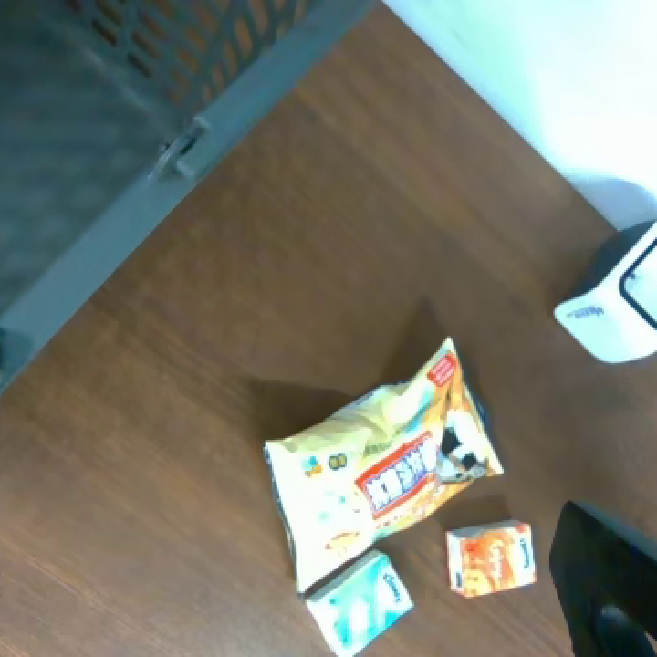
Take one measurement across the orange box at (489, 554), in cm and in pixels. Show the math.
Actual size ≈ 5.7 cm
Endpoints: (485, 526), (496, 589)
Apparent size = √((496 - 485)² + (589 - 526)²) = 64 px
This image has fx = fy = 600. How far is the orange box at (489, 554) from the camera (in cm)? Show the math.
Depth = focal length · actual size / apparent size = 600 · 5.7 / 64 = 53.4 cm
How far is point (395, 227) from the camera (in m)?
0.558
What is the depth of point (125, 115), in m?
0.465
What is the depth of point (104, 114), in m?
0.461
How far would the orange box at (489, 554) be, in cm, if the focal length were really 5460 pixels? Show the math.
Depth = focal length · actual size / apparent size = 5460 · 5.7 / 64 = 486.3 cm
